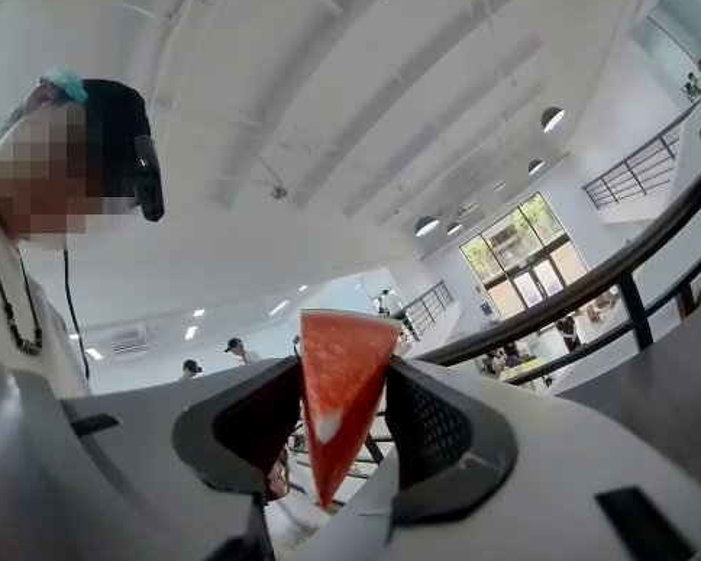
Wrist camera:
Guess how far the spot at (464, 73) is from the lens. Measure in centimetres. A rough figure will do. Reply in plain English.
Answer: Looking through the camera, the spot at (464, 73) is about 231 cm away.
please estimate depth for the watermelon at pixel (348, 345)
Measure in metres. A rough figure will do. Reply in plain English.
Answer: The distance between the lens and the watermelon at pixel (348, 345) is 0.10 m.
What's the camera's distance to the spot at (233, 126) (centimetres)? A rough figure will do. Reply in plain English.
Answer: The range from the camera to the spot at (233, 126) is 187 cm.
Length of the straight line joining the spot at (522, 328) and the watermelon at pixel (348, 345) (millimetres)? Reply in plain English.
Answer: The 3D distance between the spot at (522, 328) and the watermelon at pixel (348, 345) comes to 804 mm.
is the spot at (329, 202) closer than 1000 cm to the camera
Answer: Yes.
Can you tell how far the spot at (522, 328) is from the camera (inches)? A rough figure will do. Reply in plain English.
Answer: The distance from the camera to the spot at (522, 328) is 25 in.
